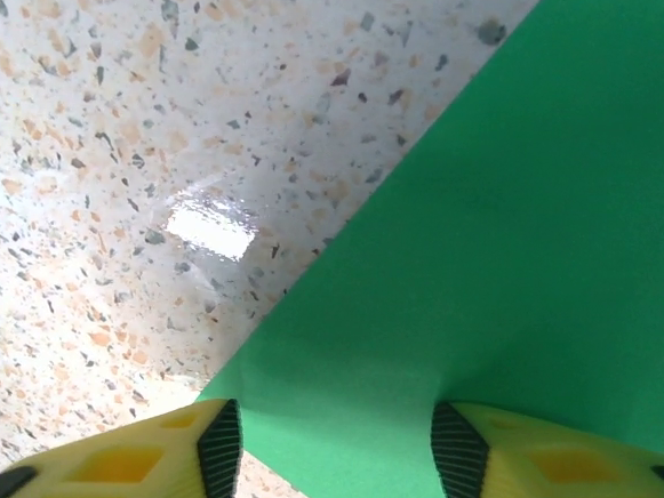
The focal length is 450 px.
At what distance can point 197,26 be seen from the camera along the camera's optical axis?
7.4cm

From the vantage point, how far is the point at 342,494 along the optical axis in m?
0.10

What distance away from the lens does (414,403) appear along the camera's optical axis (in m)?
0.09

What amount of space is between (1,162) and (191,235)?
4.4 cm

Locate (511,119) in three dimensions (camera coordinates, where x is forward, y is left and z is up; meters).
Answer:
(0.068, -0.027, 0.020)

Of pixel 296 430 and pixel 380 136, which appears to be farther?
pixel 296 430

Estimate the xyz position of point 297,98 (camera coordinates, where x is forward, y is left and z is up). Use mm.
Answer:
(74, 6, 25)

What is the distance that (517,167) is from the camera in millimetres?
70

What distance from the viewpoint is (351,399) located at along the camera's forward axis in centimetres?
9.4

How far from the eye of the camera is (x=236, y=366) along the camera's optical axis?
9.8cm

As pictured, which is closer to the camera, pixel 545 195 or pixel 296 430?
pixel 545 195

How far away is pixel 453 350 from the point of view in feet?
0.28

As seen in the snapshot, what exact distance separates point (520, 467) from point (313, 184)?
0.05m

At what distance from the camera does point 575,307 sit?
0.08 meters

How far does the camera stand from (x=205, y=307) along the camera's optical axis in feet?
0.31

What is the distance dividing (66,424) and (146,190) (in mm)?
76

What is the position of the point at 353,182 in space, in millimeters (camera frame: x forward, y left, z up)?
(77, -4, 11)

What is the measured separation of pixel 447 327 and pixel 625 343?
3.0cm

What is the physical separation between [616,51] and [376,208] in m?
0.04

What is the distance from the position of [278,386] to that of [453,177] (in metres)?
0.06

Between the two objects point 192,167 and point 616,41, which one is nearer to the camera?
point 616,41
